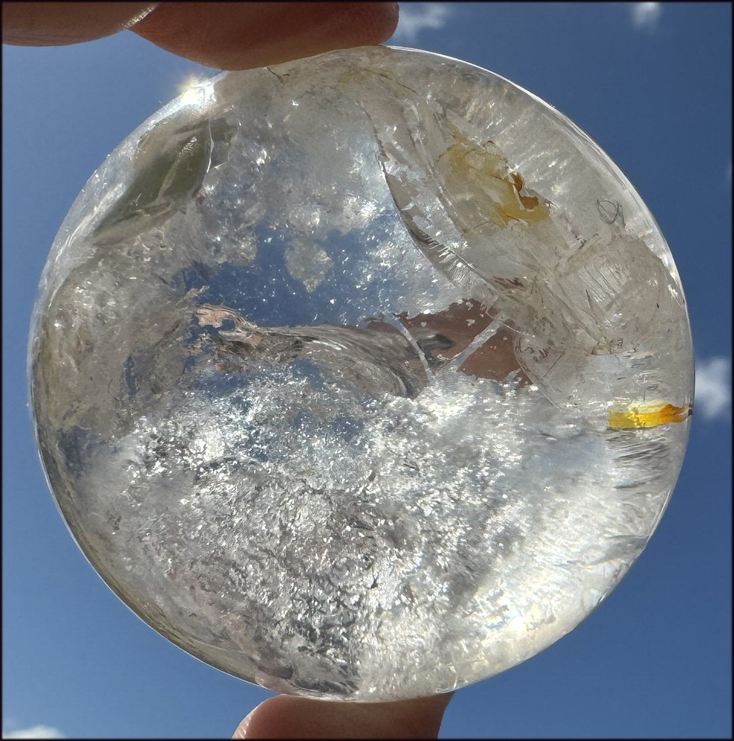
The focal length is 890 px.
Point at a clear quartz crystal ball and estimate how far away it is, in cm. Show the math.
Location: (359, 376)
Endpoints: (34, 318), (683, 434)
Size in the image = √((683 - 34)² + (434 - 318)²) = 659 px
Physical size ≈ 6.0 cm
Depth = focal length · physical size / size in the image = 890 · 6.0 / 659 = 8.1 cm
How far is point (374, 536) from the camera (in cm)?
8.0
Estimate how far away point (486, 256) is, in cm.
8.0
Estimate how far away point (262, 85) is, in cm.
8.3
